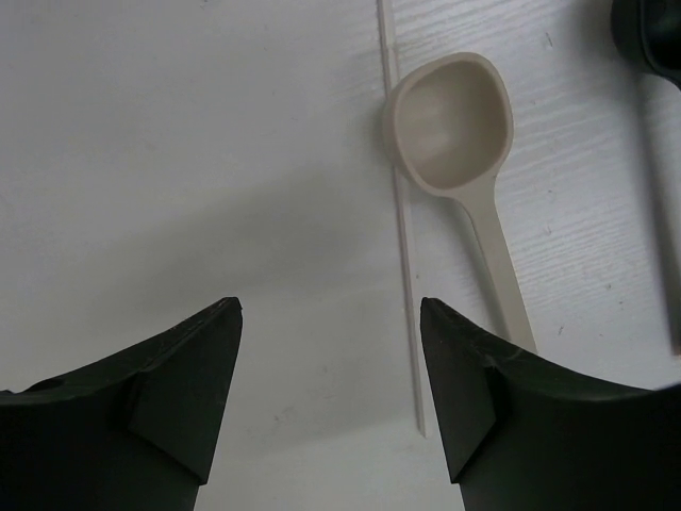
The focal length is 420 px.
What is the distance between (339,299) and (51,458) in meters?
0.145

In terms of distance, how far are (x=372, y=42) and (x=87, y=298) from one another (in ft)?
0.581

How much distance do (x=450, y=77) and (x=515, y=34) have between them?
37mm

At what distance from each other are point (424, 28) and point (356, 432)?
0.192m

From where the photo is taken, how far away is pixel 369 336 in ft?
0.661

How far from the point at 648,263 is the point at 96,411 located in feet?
0.699

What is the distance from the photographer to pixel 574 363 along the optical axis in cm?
20.1

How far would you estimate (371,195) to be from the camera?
0.181 meters

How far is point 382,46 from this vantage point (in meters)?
0.162

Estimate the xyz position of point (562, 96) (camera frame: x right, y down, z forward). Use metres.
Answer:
(0.087, -0.066, 0.165)

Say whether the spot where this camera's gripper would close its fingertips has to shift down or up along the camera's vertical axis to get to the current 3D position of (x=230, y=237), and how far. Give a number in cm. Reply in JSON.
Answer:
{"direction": "up", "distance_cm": 2.7}

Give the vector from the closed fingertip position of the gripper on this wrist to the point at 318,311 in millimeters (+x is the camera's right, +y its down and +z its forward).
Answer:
(-6, 8, 49)

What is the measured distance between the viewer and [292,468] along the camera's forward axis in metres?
0.229

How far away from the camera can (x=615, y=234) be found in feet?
0.593

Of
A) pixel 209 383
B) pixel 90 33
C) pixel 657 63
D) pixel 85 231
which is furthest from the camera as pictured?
pixel 85 231

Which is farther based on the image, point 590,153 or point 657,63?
point 590,153

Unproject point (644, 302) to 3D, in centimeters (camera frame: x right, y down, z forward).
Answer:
(13.8, 1.9, 19.0)

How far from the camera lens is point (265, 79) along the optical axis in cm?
16.8

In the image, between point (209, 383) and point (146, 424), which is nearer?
point (146, 424)

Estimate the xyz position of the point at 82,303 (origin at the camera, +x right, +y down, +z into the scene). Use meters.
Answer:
(-0.129, 0.021, 0.204)

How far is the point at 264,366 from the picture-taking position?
0.210m

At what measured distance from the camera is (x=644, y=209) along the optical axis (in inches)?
6.96

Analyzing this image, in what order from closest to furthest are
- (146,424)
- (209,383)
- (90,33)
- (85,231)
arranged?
1. (146,424)
2. (209,383)
3. (90,33)
4. (85,231)

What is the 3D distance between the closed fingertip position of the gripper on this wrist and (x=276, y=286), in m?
0.053

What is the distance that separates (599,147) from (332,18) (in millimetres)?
120

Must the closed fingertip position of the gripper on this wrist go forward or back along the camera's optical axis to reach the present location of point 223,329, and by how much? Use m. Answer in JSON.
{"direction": "back", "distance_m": 0.019}

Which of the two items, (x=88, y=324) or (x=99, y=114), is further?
(x=88, y=324)
